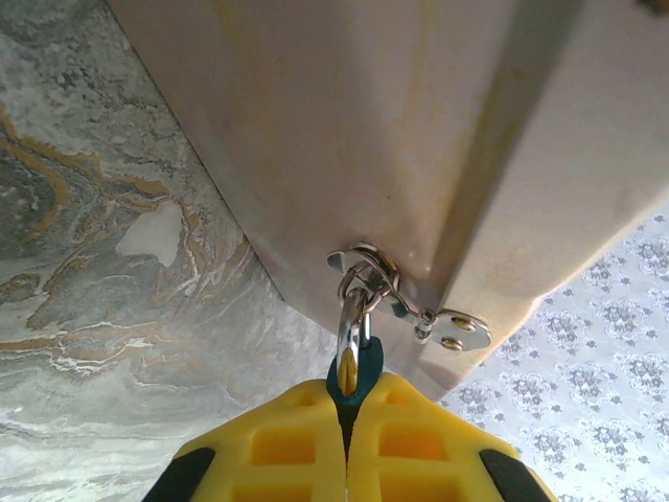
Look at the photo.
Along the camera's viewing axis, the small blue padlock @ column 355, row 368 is 3 inches out.
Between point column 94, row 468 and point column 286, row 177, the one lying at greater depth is point column 94, row 468.
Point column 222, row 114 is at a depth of 3 inches.
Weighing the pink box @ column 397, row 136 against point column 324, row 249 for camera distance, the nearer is the pink box @ column 397, row 136.
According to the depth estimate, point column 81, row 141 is 3 inches from the camera.
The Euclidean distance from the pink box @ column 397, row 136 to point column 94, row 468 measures 6 inches.
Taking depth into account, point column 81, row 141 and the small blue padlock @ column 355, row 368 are 3 inches apart.
